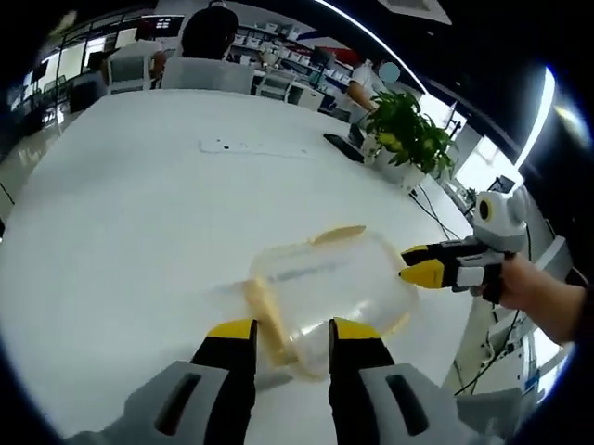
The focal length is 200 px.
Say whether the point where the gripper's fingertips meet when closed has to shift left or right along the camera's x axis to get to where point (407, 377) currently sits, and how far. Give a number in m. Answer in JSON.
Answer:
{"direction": "right", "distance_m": 0.043}

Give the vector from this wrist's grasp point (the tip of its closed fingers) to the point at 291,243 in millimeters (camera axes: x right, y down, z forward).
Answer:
(-1, -32, 137)

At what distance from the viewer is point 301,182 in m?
0.372

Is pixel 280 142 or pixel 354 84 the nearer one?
pixel 280 142

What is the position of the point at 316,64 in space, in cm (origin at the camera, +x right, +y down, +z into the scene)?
(46.9, -356.3, 309.4)

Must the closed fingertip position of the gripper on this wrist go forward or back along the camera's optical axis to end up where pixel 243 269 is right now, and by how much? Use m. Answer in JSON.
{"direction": "forward", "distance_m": 0.083}

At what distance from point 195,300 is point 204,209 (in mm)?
124

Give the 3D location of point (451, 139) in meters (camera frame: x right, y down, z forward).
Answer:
(0.565, -0.324, 0.478)

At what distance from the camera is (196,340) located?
5.45 inches

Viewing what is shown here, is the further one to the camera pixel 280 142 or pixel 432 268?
pixel 280 142

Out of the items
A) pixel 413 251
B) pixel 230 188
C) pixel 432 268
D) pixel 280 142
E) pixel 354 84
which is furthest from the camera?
pixel 354 84

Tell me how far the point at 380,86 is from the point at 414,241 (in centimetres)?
133.5

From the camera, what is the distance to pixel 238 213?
257 mm

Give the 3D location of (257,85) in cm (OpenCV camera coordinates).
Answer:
(-53.2, -208.5, 224.8)

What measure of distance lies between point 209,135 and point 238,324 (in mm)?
404

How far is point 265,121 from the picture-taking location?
54.4 cm

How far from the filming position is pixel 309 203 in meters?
0.337

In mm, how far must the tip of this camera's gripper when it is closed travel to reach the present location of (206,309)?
93

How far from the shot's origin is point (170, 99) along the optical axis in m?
0.460

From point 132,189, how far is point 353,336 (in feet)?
1.001

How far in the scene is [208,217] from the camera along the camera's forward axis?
232 millimetres

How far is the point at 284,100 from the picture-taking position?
2.568m

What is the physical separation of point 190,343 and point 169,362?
30 mm

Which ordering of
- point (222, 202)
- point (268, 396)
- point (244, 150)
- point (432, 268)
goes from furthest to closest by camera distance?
point (244, 150) → point (222, 202) → point (432, 268) → point (268, 396)

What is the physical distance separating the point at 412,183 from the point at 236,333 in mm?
711

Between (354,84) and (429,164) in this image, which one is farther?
(354,84)

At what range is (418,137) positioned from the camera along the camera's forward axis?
19.34 inches
